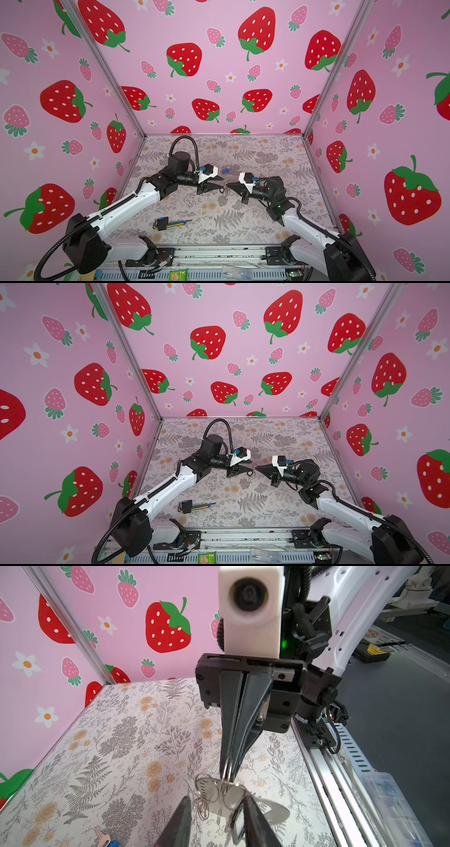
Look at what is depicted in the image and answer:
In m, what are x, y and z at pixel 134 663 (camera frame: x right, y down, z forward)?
(-0.371, -0.206, 0.696)

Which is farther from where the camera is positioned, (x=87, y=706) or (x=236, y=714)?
(x=87, y=706)

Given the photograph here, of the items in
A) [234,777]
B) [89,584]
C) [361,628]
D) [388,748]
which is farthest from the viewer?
[89,584]

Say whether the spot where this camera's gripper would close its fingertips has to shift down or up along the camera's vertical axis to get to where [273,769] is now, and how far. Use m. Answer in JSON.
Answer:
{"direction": "down", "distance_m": 0.071}

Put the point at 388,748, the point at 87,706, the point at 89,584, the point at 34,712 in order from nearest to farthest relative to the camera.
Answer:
the point at 388,748, the point at 34,712, the point at 89,584, the point at 87,706

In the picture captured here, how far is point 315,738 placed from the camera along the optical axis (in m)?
0.395

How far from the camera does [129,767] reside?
16.02 inches

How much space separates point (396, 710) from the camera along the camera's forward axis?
1.420 feet

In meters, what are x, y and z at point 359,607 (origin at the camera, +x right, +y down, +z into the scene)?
(0.256, -0.179, 0.284)

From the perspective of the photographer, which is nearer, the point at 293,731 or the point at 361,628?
the point at 361,628

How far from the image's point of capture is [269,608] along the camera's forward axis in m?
0.098

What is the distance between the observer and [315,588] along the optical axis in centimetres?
23.4

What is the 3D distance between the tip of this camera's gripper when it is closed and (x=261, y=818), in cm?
3.0

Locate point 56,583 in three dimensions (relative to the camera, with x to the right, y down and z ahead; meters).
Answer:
(-0.523, -0.395, 0.509)

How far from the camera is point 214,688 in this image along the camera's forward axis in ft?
0.526

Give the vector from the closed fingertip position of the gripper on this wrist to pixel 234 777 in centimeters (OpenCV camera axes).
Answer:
(1.2, -1.0, 1.4)

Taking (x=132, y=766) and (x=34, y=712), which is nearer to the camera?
(x=132, y=766)

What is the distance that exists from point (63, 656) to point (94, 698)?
0.165m

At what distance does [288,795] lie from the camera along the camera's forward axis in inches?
12.82

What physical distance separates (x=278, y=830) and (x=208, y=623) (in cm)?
60.5

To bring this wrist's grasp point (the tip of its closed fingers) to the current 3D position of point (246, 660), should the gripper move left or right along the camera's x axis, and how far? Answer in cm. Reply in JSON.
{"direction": "right", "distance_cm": 2.6}

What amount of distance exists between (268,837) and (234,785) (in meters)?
0.042

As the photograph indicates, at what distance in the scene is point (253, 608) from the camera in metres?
0.100

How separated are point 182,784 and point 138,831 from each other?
112mm

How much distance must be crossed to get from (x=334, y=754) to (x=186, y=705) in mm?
438

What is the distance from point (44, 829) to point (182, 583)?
68.7cm

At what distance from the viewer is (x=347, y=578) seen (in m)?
0.219
